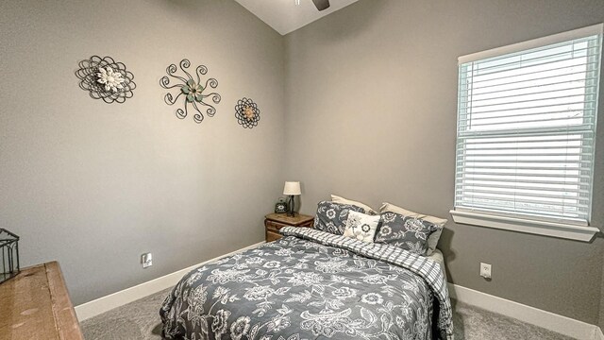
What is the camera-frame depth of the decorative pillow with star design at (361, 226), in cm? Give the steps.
Opposite edges: (346, 221), (376, 229)
True size across the line of sight ≈ 30.3 cm
Apparent size = √((376 − 346)² + (229 − 221)²) = 31 px
Focal length ≈ 250 px
Distance from the camera = focal length × true size ÷ apparent size = 250 × 30.3 ÷ 31 = 244.4 cm
